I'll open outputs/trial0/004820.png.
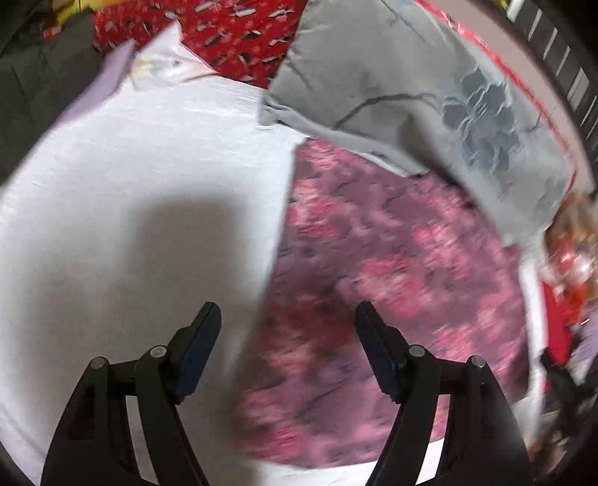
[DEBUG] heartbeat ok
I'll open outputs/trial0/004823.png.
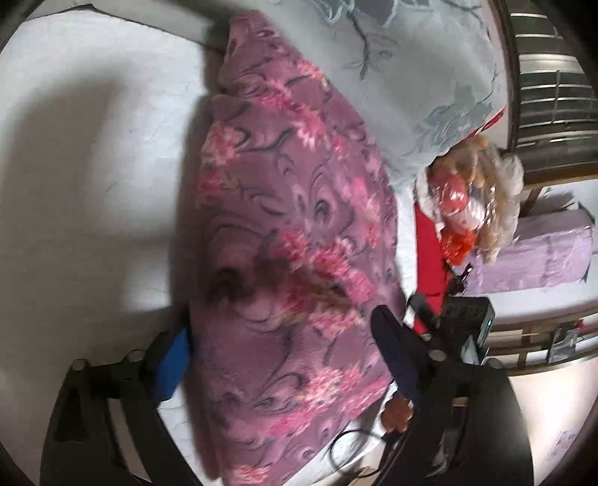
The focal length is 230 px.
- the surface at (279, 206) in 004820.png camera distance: 8.9 inches
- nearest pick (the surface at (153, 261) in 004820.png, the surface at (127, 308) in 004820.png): The surface at (127, 308) in 004820.png
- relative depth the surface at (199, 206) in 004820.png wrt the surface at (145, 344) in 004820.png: 2.5 inches
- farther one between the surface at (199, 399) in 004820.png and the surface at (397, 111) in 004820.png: The surface at (397, 111) in 004820.png
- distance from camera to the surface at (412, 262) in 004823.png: 17.4 inches
